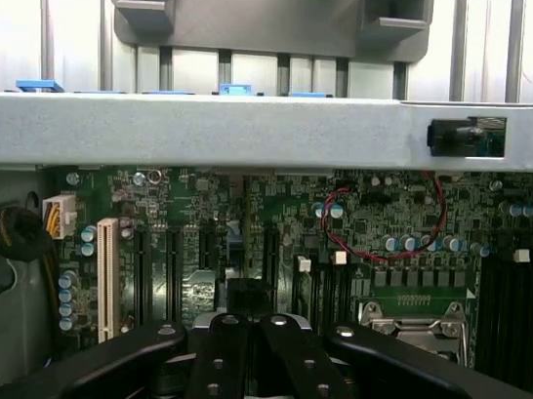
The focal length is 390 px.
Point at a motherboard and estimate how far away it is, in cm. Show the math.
Position in the image: (194, 228)
Edges: (60, 259), (481, 269)
Span in the image = √((481 - 60)² + (269 - 259)²) = 421 px
Actual span ≈ 27.4 cm
Distance = focal length × actual span / span in the image = 390 × 27.4 / 421 = 25.4 cm
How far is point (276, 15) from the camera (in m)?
0.254
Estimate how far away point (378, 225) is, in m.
0.247
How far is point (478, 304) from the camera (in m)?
0.252
